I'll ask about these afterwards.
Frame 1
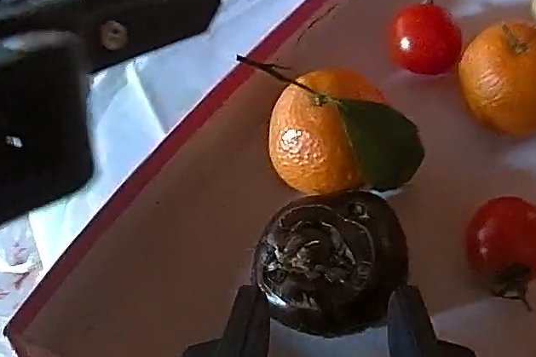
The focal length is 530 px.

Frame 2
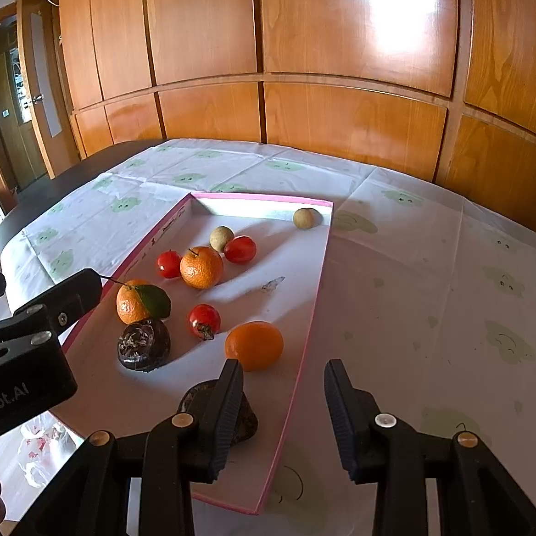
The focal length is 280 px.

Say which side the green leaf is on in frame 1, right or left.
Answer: right
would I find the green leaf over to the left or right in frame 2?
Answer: left
